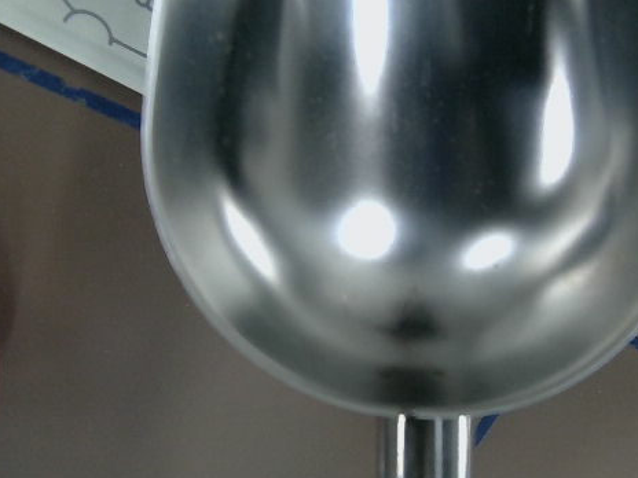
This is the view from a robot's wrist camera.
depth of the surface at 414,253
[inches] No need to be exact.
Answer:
Somewhere near 5 inches.
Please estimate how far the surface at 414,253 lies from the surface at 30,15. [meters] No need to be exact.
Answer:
Roughly 0.32 meters in a straight line.
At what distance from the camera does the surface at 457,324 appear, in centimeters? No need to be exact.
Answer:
Approximately 13 centimeters.
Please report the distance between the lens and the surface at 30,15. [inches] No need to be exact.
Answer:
I'd estimate 15 inches.
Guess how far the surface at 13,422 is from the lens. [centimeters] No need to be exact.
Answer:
Maybe 48 centimeters.
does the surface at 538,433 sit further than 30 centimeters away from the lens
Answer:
yes
